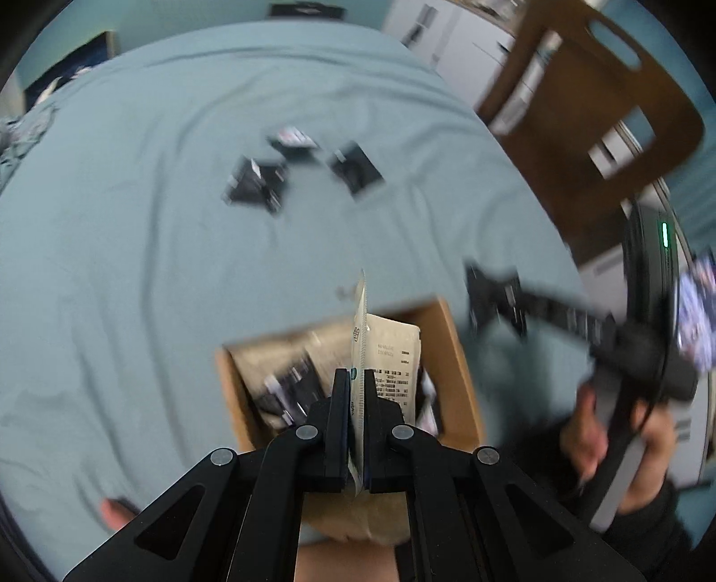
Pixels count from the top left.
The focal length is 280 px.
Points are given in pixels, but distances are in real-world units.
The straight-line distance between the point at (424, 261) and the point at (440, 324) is 11 cm.
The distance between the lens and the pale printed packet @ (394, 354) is 14 cm.
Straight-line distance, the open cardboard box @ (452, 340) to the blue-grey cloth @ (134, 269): 31 cm.
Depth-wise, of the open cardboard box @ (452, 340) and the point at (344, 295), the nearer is the open cardboard box @ (452, 340).
